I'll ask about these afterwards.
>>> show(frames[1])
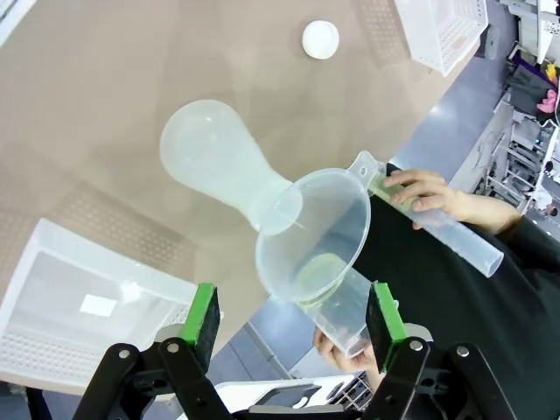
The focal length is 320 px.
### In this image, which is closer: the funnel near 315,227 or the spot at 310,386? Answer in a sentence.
I'd say the funnel near 315,227.

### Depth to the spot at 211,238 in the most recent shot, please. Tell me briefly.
About 45.2 centimetres.

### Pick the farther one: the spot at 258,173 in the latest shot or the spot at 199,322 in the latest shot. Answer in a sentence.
The spot at 258,173 in the latest shot is the more distant one.

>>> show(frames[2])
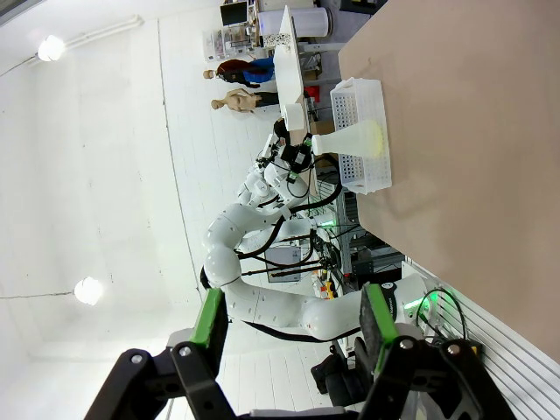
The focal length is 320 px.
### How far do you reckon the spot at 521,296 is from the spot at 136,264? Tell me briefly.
Close to 470.6 centimetres.

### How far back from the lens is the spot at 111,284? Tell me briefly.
Close to 428.8 centimetres.

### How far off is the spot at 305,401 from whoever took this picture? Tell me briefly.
Approximately 292.9 centimetres.

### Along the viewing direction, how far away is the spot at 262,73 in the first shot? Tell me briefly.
Somewhere near 35.8 centimetres.

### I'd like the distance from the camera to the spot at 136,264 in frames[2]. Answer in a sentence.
I'd estimate 430.4 centimetres.

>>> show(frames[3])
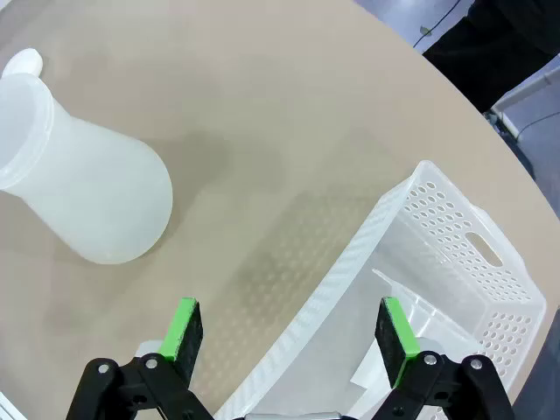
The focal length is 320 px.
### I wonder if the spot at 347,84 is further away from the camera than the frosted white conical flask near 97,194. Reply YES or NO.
YES

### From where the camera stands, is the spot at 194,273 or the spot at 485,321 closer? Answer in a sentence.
The spot at 194,273 is nearer.

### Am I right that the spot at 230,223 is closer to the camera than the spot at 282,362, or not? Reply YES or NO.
NO

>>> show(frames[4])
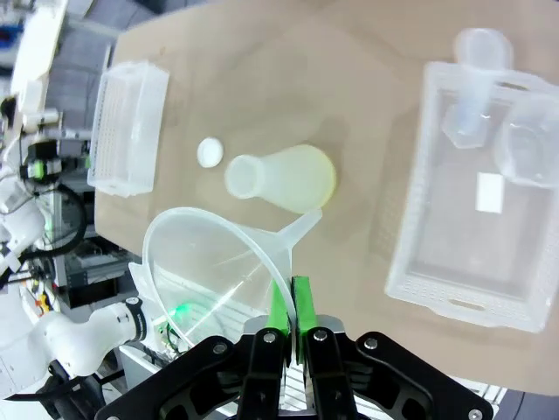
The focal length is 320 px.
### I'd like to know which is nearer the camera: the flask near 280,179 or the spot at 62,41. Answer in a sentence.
The closer one is the flask near 280,179.

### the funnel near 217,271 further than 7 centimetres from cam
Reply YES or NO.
YES

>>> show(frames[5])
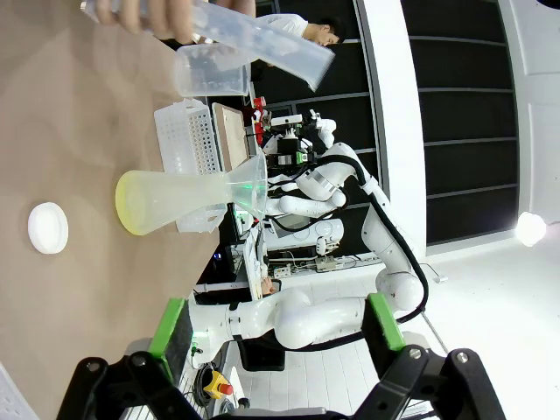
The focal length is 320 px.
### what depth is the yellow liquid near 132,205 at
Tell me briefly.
Depth: 43.9 centimetres.

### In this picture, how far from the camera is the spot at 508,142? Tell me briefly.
Somewhere near 432.1 centimetres.

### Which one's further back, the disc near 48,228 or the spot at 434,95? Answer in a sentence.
The spot at 434,95 is more distant.

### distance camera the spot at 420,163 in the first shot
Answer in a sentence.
It's roughly 269.5 centimetres from the lens.

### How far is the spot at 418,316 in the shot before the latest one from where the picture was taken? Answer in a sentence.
I'd estimate 41.8 centimetres.

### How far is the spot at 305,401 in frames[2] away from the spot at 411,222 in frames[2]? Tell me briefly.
Close to 296.5 centimetres.

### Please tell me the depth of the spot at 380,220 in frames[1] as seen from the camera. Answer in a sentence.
The spot at 380,220 in frames[1] sits about 59.9 centimetres away.

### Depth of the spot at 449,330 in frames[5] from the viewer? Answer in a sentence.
That's 317.7 centimetres.

